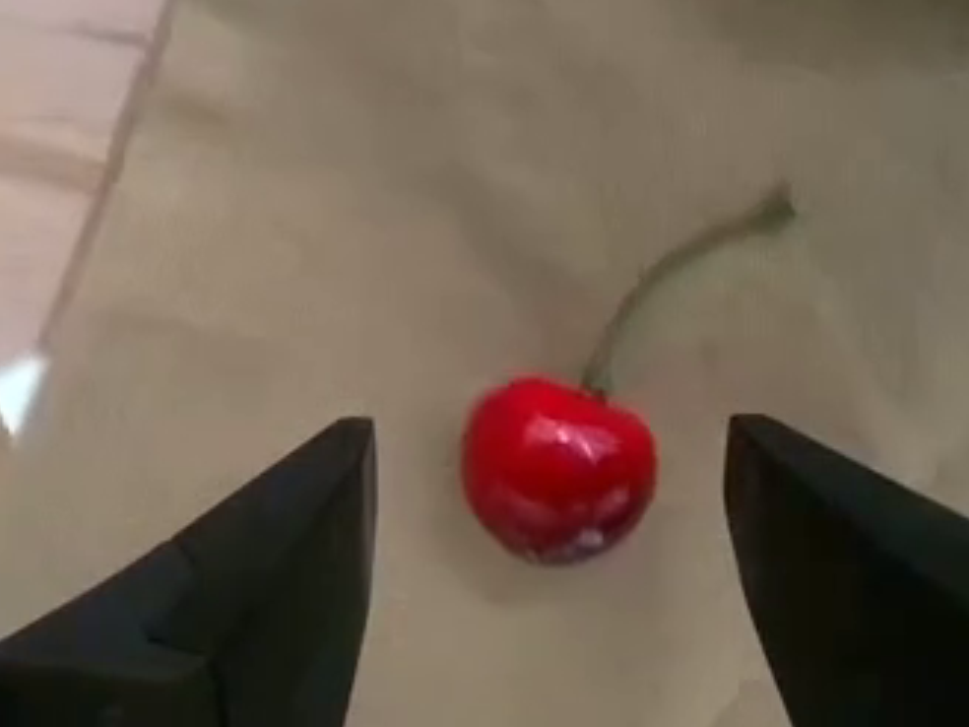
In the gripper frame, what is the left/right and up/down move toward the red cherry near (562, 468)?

Left 0.0 cm, down 0.4 cm

